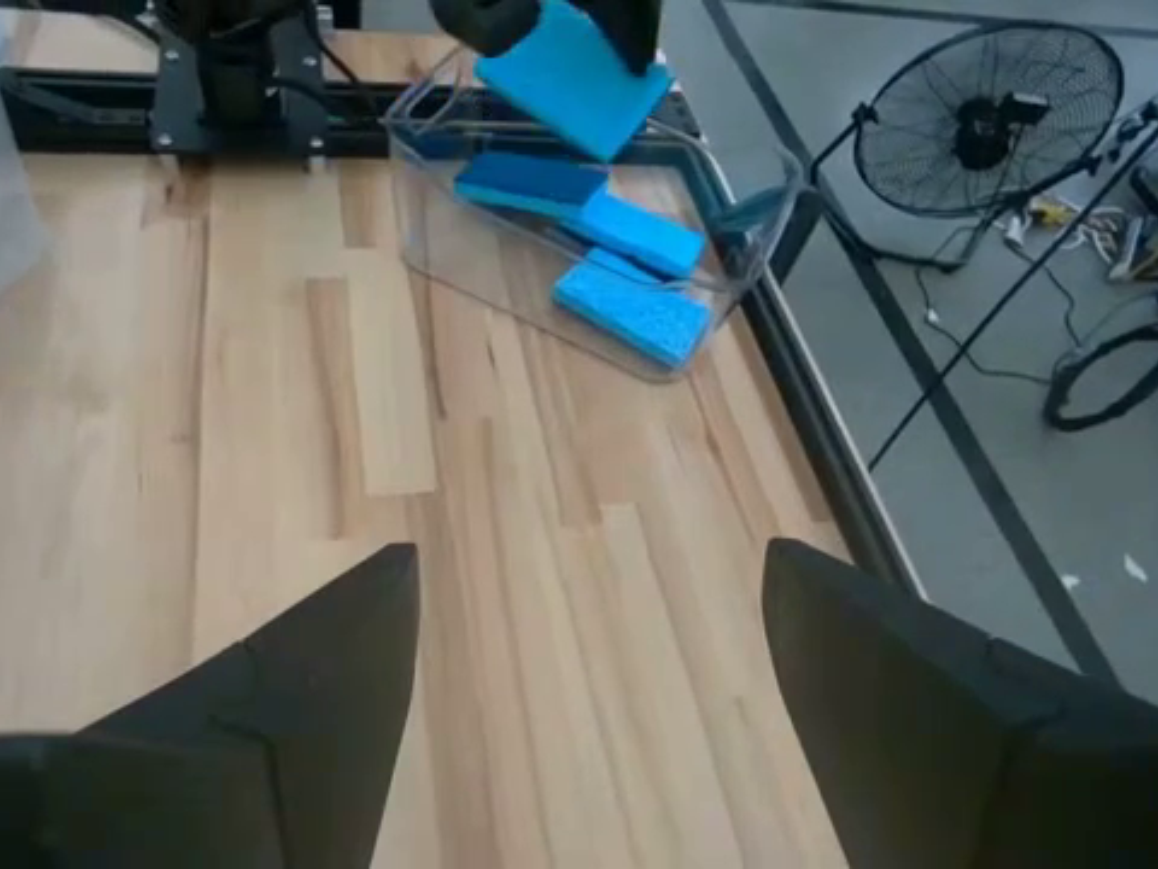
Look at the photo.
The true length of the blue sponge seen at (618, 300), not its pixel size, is 0.103 meters.
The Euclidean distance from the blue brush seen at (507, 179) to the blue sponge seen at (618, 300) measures 0.131 meters.
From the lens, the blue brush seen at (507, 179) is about 0.591 meters away.
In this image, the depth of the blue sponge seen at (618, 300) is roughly 0.554 meters.
